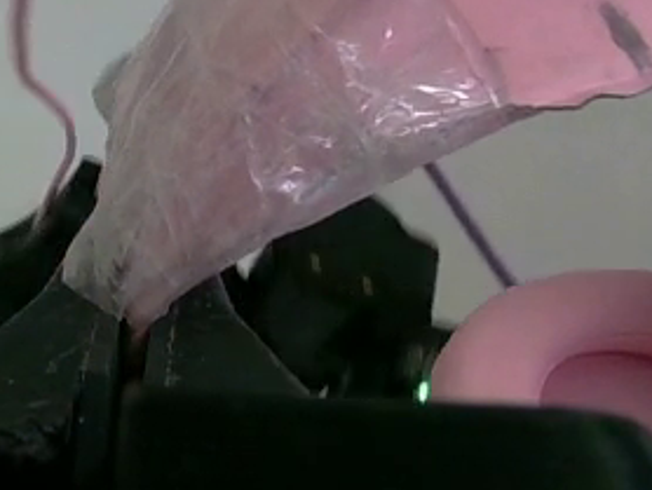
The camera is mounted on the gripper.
Report the depth value at pixel (x=571, y=254).

85.7 cm

Distance from camera: which is greater, pixel (x=639, y=336) or pixel (x=277, y=76)?

Pixel (x=639, y=336)

Calculate the distance from pixel (x=446, y=172) to pixel (x=571, y=254).

13.7 cm

Pixel (x=38, y=235) is how far from the camera?

39.0 cm

Which is at less depth: pixel (x=446, y=172) or pixel (x=277, y=69)?

Pixel (x=277, y=69)

Estimate the distance from the camera to pixel (x=596, y=144).

82.8 cm

Length of the straight line joining pixel (x=38, y=235) and pixel (x=639, y=336)?

25.3 cm

Calculate the distance from pixel (x=277, y=69) to pixel (x=596, y=144).

77.4 cm

